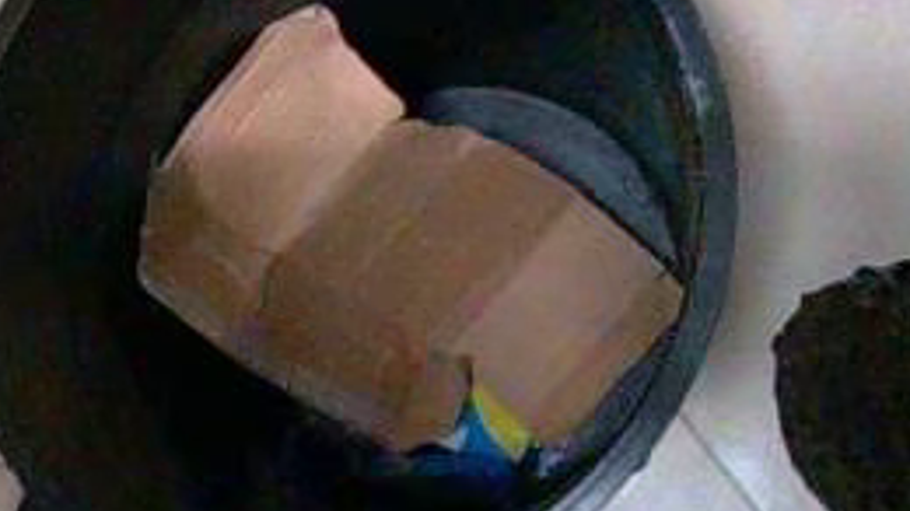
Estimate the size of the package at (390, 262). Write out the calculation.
Real span ~ 20.4 cm
Edges: (194, 122), (592, 408)
Apparent span = sqrt((592 - 194)**2 + (408 - 122)**2) = 490 px
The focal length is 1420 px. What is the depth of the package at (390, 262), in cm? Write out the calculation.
Depth = focal length * real span / apparent span = 1420 * 20.4 / 490 = 59.1 cm
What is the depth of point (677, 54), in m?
0.41
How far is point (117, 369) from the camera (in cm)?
53.1
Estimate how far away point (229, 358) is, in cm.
59.1
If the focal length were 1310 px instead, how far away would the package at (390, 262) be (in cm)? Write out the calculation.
Depth = focal length * real span / apparent span = 1310 * 20.4 / 490 = 54.5 cm
